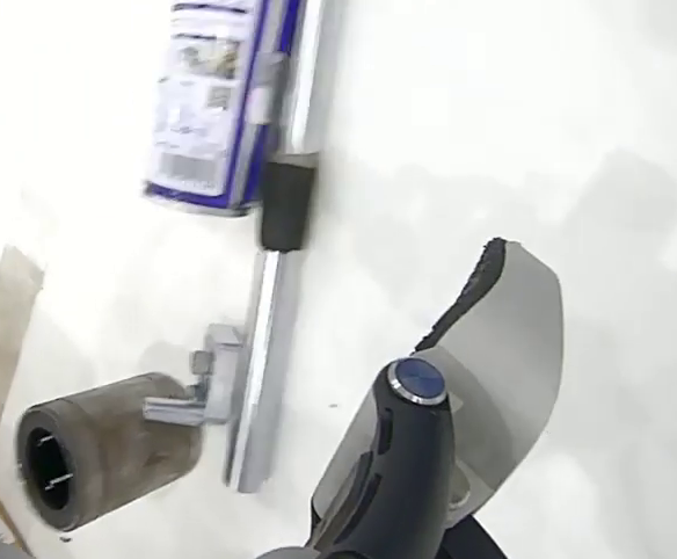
**Question:** I'd like to know which is nearer the camera: the surface at x=444, y=161 or the surface at x=126, y=339. Reply in plain English.
**Answer:** It looks like the surface at x=444, y=161 is nearer.

**Question:** I'd like to know which is nearer the camera: the surface at x=36, y=461 or the surface at x=188, y=31. Reply in plain English.
**Answer:** It looks like the surface at x=188, y=31 is nearer.

**Question:** The surface at x=36, y=461 and the surface at x=356, y=318: distance? Report lengths in centimetres. Reply in plain English.
**Answer:** About 14.6 cm.

**Question:** Give me the depth of the surface at x=305, y=85. Report lengths in centimetres. Reply in plain English.
**Answer:** Estimated at 20.1 cm.

**Question:** How far is the surface at x=177, y=190 from me, looking through this camera? Report lengths in centimetres. Reply in plain English.
**Answer:** It's roughly 19.6 cm from the lens.

**Question:** The surface at x=356, y=318 — depth? Report lengths in centimetres. Reply in plain English.
**Answer:** Around 21.4 cm.

